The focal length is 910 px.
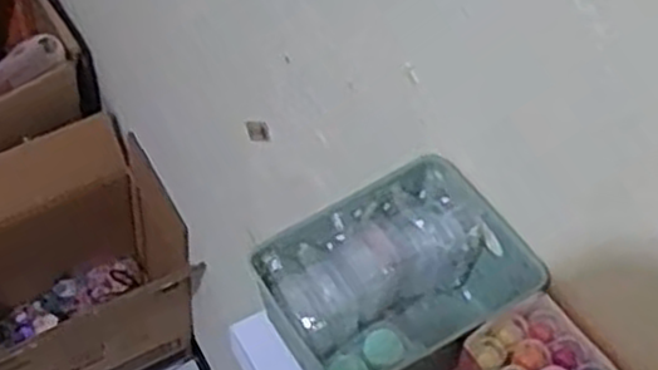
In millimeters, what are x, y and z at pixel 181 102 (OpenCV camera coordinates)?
(-284, -159, 1738)

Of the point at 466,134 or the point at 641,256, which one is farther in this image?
the point at 466,134

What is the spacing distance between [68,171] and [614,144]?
1.062 metres

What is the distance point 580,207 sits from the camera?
499mm

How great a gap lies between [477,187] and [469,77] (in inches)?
2.75

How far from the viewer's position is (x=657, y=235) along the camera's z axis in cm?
45.3

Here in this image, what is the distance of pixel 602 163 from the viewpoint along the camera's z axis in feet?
1.570

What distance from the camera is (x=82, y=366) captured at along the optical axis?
1.372 metres

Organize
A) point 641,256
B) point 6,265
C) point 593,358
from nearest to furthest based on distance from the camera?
point 641,256 → point 593,358 → point 6,265

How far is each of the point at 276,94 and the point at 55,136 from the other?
47.6cm

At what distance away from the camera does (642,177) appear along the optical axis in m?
0.451

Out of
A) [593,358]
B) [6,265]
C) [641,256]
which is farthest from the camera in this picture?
[6,265]

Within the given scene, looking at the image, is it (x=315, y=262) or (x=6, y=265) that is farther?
(x=6, y=265)

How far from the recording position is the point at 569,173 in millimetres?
499

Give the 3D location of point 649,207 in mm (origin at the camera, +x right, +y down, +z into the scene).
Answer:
(143, 11, 452)

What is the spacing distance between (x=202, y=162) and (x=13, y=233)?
0.447 m

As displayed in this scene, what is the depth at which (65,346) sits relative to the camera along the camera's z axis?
129.1 centimetres

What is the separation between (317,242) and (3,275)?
1.054 m

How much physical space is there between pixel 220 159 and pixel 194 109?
4.27 inches

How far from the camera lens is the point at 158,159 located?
5.722ft

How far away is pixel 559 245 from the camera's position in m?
0.523

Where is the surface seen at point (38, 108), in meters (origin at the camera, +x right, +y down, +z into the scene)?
(-0.437, -0.117, 1.329)
